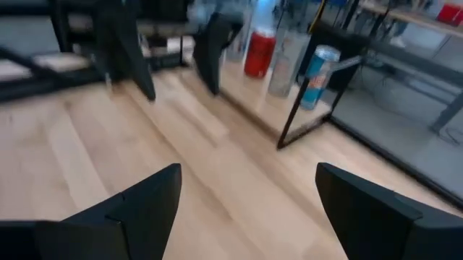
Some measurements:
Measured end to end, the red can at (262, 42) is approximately 12 cm.
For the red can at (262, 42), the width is 6 cm.
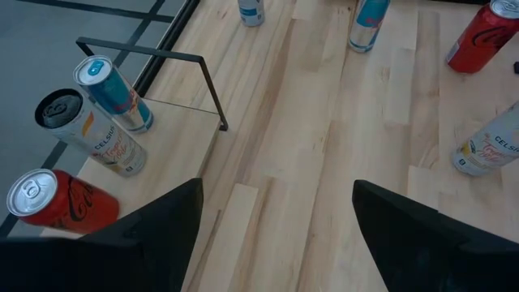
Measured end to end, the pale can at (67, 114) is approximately 16 cm.
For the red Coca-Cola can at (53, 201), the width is 6 cm.
